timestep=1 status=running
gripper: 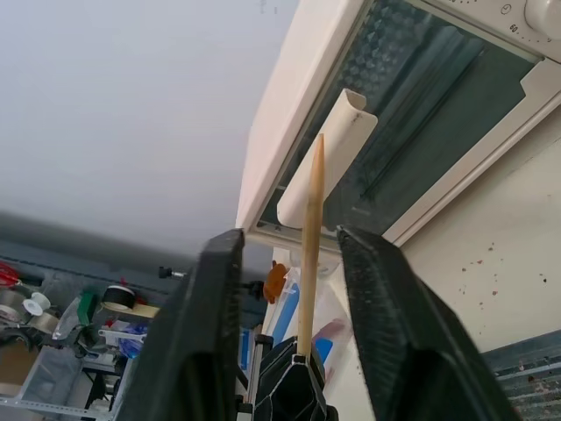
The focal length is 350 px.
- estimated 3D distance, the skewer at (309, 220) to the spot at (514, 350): 20.9 centimeters.
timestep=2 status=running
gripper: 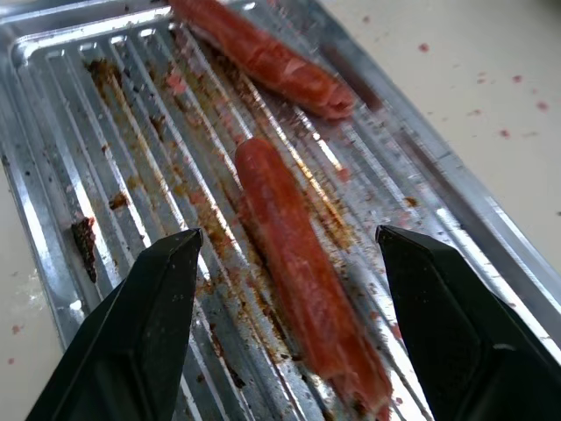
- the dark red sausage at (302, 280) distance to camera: 10.0 centimeters.
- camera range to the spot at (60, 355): 9.3 centimeters.
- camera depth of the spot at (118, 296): 6.6 centimeters.
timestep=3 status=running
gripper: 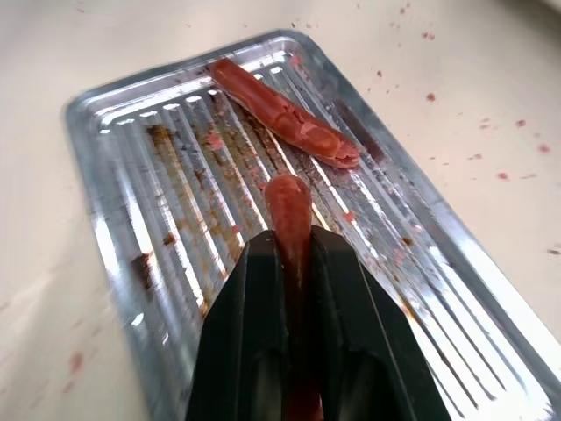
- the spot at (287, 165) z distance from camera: 16.1 centimeters.
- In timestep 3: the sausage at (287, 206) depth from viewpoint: 8.5 centimeters.
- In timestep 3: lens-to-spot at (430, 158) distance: 16.6 centimeters.
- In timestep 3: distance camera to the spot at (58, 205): 15.3 centimeters.
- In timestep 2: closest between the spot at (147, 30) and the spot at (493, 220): The spot at (493, 220).
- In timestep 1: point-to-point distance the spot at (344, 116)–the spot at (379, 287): 16.6 centimeters.
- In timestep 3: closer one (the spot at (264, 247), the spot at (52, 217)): The spot at (264, 247).
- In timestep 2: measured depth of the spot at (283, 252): 10.3 centimeters.
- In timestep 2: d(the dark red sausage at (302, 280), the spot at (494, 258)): 6.7 centimeters.
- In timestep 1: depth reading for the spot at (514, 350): 23.6 centimeters.
